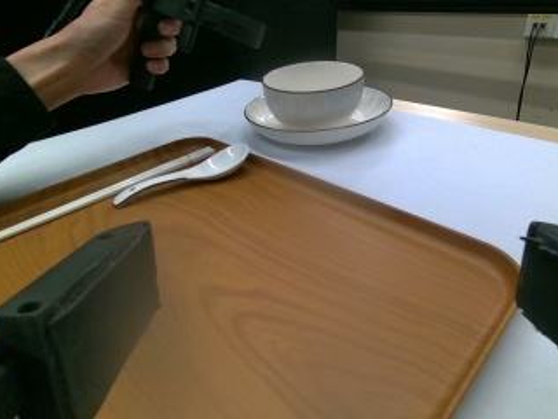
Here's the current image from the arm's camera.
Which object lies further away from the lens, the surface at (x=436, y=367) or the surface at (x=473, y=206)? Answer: It would be the surface at (x=473, y=206).
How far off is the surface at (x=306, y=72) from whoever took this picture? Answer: About 46.6 cm from the camera.
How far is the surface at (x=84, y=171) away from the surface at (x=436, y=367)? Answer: Around 39.8 cm, point to point.
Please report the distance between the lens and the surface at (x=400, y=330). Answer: It's 20.6 cm away.
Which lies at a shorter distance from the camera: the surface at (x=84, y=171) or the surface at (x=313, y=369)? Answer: Should be the surface at (x=313, y=369).
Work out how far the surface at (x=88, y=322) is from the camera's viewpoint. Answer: Around 6.7 cm.
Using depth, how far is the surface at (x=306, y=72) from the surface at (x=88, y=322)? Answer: Estimated: 44.7 cm.
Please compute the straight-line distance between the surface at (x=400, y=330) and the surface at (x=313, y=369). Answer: Close to 5.3 cm.
